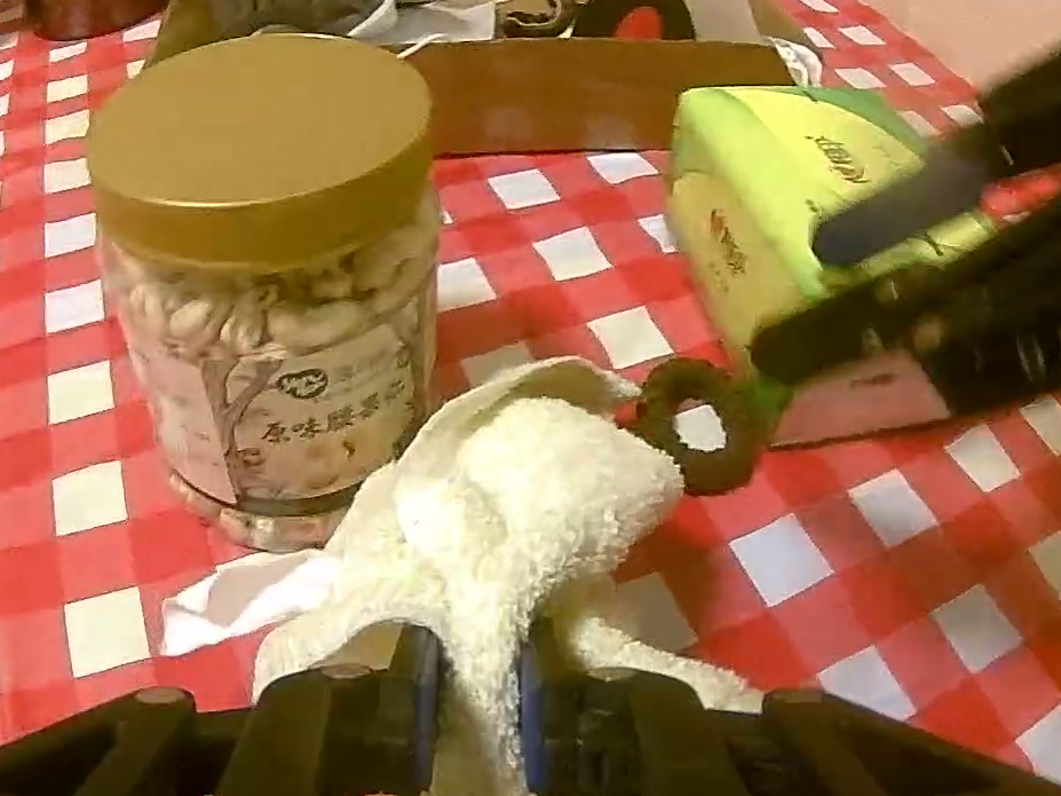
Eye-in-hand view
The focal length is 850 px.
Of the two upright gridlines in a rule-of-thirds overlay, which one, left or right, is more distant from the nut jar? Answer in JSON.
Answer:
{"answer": "right"}
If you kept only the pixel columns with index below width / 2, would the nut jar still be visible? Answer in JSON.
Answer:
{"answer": "yes"}
